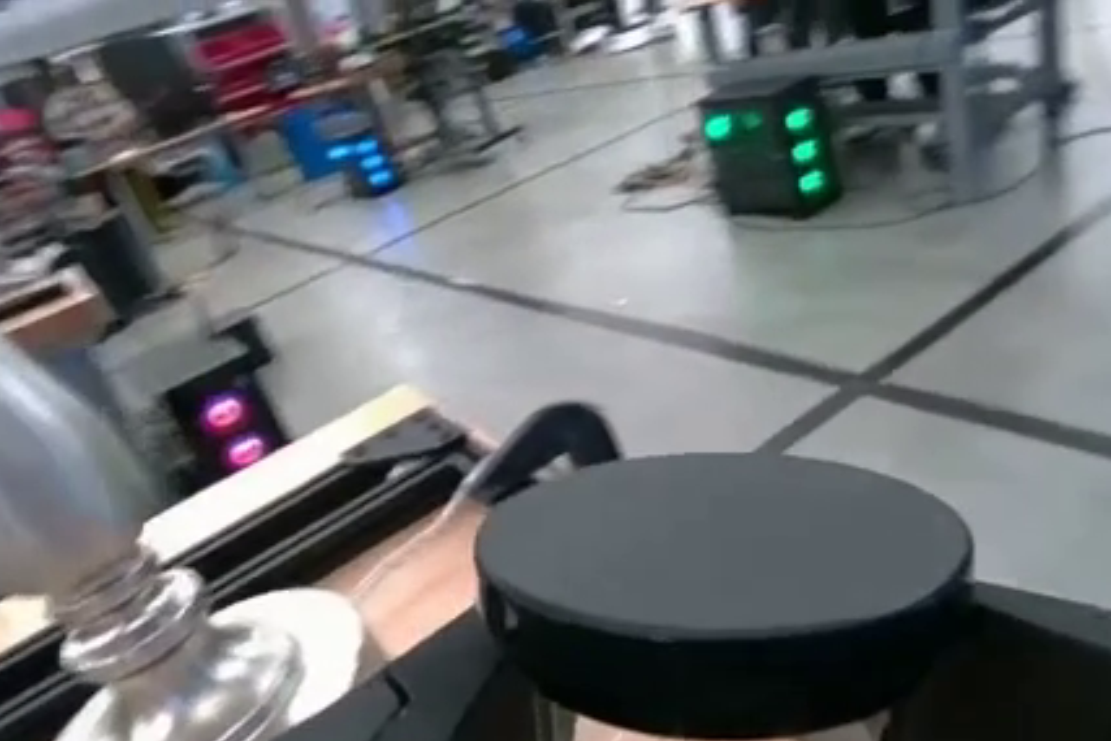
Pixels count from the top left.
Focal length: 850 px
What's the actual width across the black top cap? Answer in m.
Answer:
0.044 m
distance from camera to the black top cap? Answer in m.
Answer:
0.074 m
